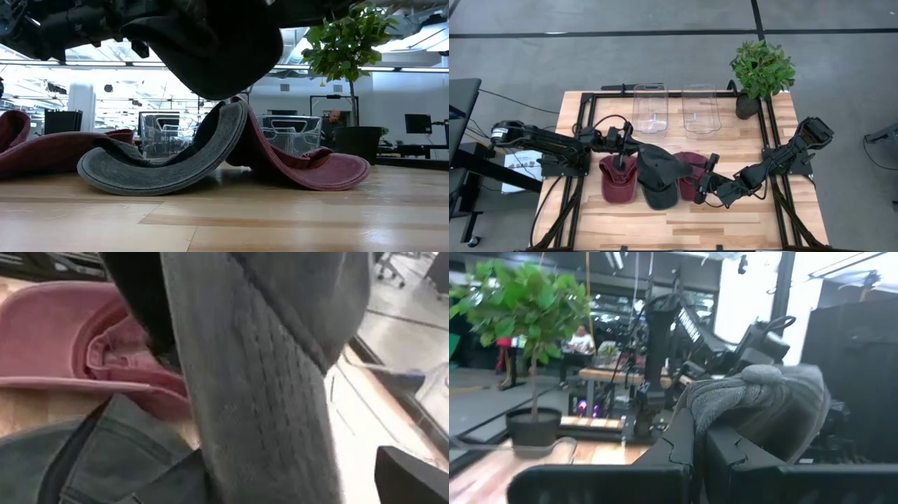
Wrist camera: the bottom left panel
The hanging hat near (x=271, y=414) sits 2.7 cm from the gripper's fingertips.
